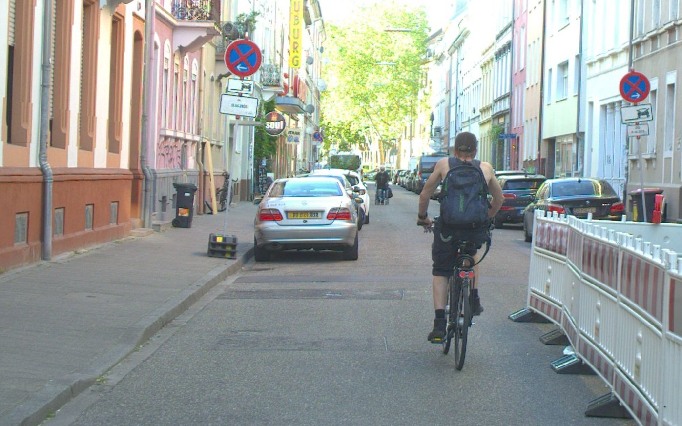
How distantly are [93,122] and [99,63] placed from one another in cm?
172

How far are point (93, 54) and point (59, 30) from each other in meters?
2.75

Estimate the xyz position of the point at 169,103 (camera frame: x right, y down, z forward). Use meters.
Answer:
(-3.47, -2.20, 33.91)

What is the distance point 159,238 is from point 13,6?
10.4m

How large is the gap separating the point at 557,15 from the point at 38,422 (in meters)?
63.0

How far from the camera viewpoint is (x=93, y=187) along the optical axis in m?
24.6

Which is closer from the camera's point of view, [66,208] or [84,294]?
[84,294]

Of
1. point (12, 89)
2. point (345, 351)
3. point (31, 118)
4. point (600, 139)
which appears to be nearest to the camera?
point (345, 351)

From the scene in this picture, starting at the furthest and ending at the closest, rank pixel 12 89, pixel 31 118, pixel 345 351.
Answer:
pixel 31 118 > pixel 12 89 > pixel 345 351

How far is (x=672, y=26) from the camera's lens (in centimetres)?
4450

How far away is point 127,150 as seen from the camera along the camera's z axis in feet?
94.0

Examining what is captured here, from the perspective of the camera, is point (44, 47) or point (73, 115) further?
point (73, 115)

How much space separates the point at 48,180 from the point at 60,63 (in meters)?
1.63

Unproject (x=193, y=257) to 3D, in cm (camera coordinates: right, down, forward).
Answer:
(-215, 65, 2451)

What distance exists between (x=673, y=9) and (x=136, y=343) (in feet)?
108

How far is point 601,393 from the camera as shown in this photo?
37.2 ft

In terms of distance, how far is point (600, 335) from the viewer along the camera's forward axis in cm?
1189

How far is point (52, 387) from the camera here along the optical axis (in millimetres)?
10783

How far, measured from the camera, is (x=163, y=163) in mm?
32268

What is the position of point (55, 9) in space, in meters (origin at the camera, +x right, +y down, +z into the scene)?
(-3.67, -2.60, 21.54)

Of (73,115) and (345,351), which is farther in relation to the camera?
(73,115)

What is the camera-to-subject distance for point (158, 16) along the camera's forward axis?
31443mm

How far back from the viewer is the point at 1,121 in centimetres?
1873
